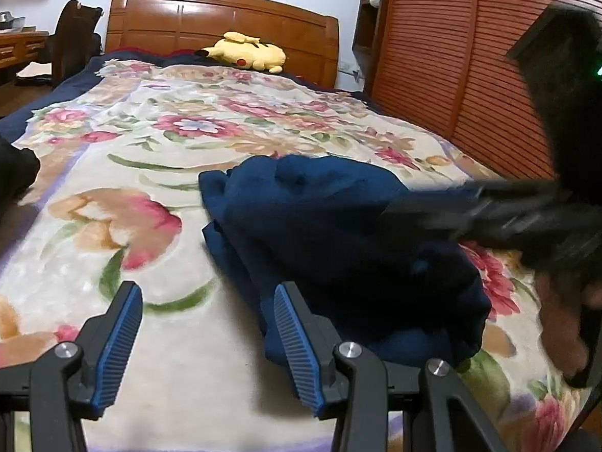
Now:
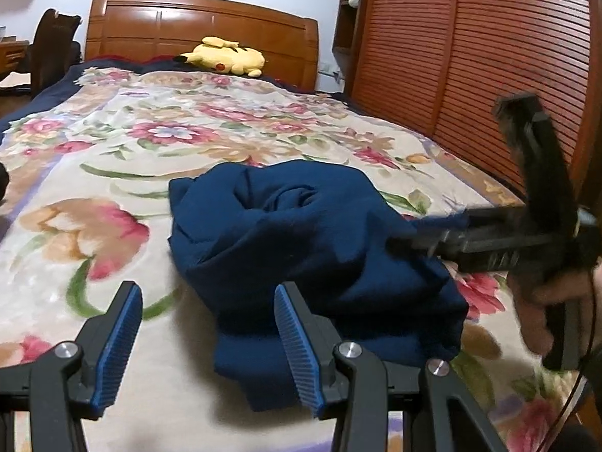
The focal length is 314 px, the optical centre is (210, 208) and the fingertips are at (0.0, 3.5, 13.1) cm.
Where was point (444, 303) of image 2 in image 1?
[468, 302]
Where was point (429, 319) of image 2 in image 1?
[451, 317]
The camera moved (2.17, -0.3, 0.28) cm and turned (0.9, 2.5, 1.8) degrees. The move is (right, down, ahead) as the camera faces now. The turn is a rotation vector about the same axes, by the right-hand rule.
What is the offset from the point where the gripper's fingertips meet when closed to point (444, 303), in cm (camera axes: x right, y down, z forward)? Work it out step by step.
Match in image 1: (468, 302)
Lens distortion: too large to triangulate
Estimated depth ≈ 17.3 cm
Right of the camera ≈ 17.0 cm
Down from the camera ≈ 6.9 cm
From the fingertips = (right, down, depth) - fingertips = (17.0, 6.9, 17.3) - (0.0, 3.5, 13.1) = (17.0, 3.4, 4.2) cm
Would closing now pinch that exact spot? no
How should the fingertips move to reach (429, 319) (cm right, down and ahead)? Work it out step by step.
Match in image 1: (451, 317)
Lens distortion: too large to triangulate
Estimated depth ≈ 17.7 cm
Right of the camera ≈ 16.0 cm
Down from the camera ≈ 8.1 cm
From the fingertips = (right, down, depth) - fingertips = (16.0, 8.1, 17.7) - (0.0, 3.5, 13.1) = (16.0, 4.6, 4.6) cm
Would closing now pinch that exact spot? no
